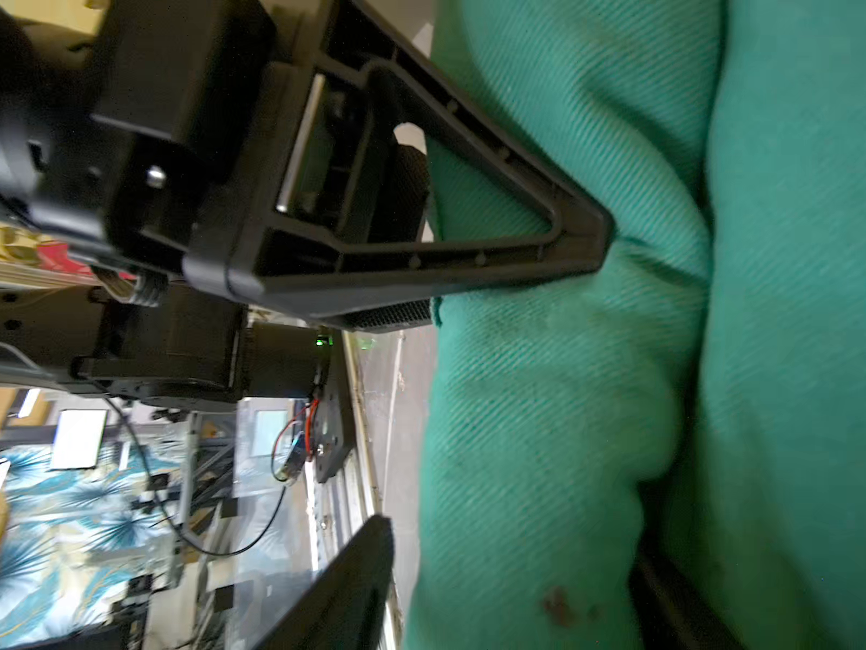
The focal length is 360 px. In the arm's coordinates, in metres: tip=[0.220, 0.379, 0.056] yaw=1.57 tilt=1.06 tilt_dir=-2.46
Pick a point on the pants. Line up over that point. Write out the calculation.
Pants: pixel (835, 283)
Going straight down, the gripper lands at: (490, 534)
Offset right in the image ≈ 0.074 m
Offset up in the image ≈ 0.045 m
Image right, in the arm's axes = (cos(yaw), sin(yaw)) = (cos(1.57), sin(1.57)) = (0.001, 1.000)
Image up, in the arm's axes = (-sin(yaw), cos(yaw)) = (-1.000, 0.001)
Move = offset right · image right + offset up · image up = 0.074 · (0.001, 1.000) + 0.045 · (-1.000, 0.001) = (-0.045, 0.074) m
New position = tip + move = (0.220, 0.379) + (-0.045, 0.074) = (0.175, 0.453) m
Length of the move = √((-0.045)² + 0.074²) = 0.087 m
Lined up to begin with (within 0.02 m)? 0.087 ≥ 0.02, so no
